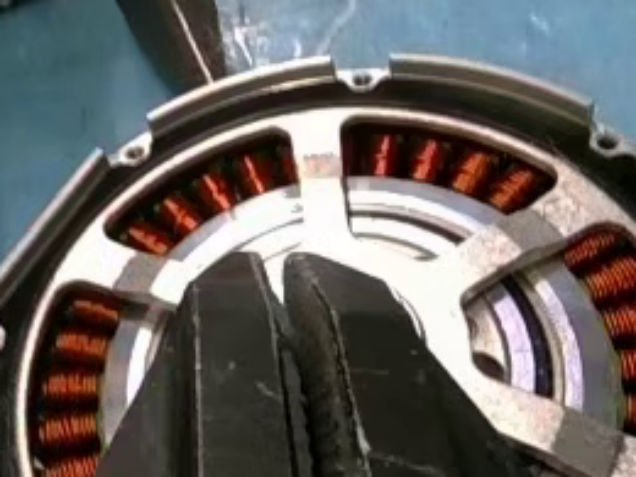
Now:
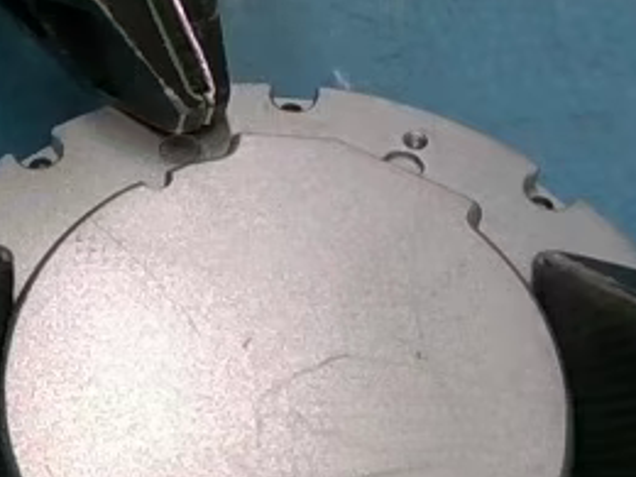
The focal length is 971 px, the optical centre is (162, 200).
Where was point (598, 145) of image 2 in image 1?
out of view
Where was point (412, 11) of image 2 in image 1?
out of view
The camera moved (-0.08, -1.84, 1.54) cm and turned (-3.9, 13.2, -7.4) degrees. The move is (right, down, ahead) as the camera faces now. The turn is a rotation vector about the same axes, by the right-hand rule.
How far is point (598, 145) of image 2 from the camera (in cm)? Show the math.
Match in image 1: out of view, so can't triangulate
Estimated depth ~ 17.4 cm
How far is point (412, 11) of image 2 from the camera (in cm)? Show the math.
Match in image 1: out of view, so can't triangulate
Estimated depth ~ 19.4 cm
